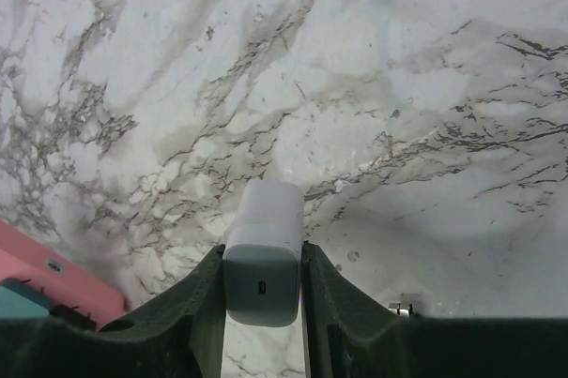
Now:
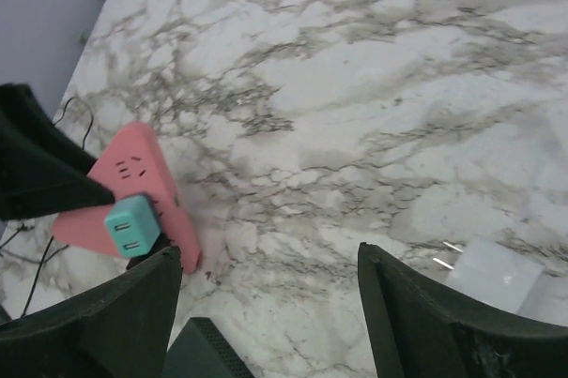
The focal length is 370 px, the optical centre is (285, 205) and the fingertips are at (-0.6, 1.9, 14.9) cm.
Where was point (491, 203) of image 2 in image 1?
[351, 109]
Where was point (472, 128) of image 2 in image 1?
[293, 22]
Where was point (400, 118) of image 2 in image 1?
[220, 53]
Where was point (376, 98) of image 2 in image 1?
[190, 42]
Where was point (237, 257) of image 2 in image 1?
[153, 290]
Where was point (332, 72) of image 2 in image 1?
[140, 35]
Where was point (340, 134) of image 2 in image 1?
[176, 105]
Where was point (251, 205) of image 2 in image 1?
[140, 228]
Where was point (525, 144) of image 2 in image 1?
[357, 10]
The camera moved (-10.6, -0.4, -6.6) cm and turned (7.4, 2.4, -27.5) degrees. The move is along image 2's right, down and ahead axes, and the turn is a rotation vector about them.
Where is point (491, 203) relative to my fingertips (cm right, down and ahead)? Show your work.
Same point in image 1: (351, 109)
Lens distortion: small
With the camera's turn undone = (351, 109) rotated by (-7.4, -2.4, 27.5) degrees = (359, 194)
Disparity in x = 359 - 491 = -132 px
Pixels from centre = 359 - 285 = 74 px
Depth = (focal length * move right - pixels from centre * move ahead) / disparity = (370 * (-10.6) - 74 * (-6.6)) / (-132) = (-3922 - (-488.4)) / (-132) = -3433.6 / (-132) = 26.0 cm
Right of the camera ≈ 14.7 cm
Down from the camera ≈ -0.2 cm
From the fingertips = (right, down, depth) - fingertips = (14.7, -0.2, 26.0) - (-0.6, 1.9, 14.9) = (15.3, -2.1, 11.1) cm
Between the fingers? no
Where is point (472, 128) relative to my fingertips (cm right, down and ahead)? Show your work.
Same point in image 1: (293, 22)
Lens distortion: small
With the camera's turn undone = (293, 22) rotated by (-7.4, -2.4, 27.5) degrees = (346, 96)
Disparity in x = 346 - 472 = -126 px
Pixels from centre = 346 - 285 = 61 px
Depth = (focal length * move right - pixels from centre * move ahead) / disparity = (370 * (-10.6) - 61 * (-6.6)) / (-126) = (-3922 - (-402.6)) / (-126) = -3519.4 / (-126) = 27.9 cm
Right of the camera ≈ 14.3 cm
Down from the camera ≈ -5.9 cm
From the fingertips = (right, down, depth) - fingertips = (14.3, -5.9, 27.9) - (-0.6, 1.9, 14.9) = (14.9, -7.8, 13.0) cm
Between the fingers? no
